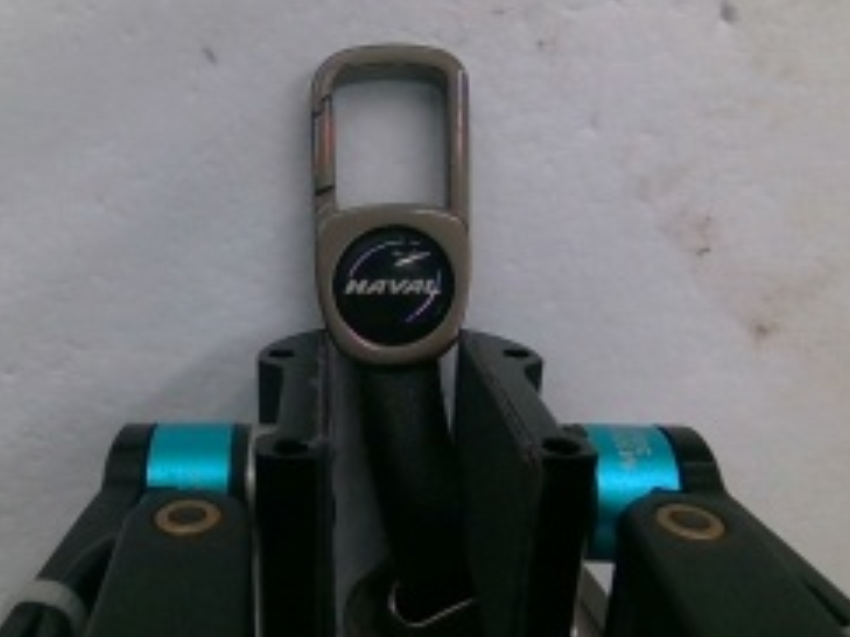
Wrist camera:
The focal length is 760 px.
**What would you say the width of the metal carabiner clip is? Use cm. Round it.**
2

